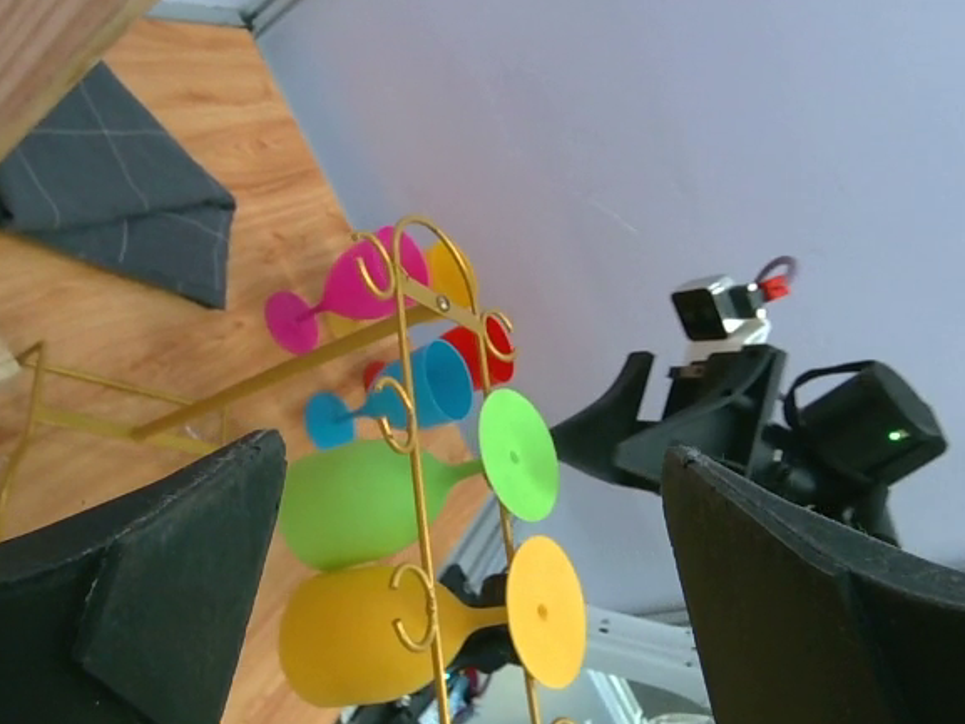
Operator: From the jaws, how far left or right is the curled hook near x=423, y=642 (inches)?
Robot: Left 0.7 in.
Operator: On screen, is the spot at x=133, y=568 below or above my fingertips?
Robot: Below.
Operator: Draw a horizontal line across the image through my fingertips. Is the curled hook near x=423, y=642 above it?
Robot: No.
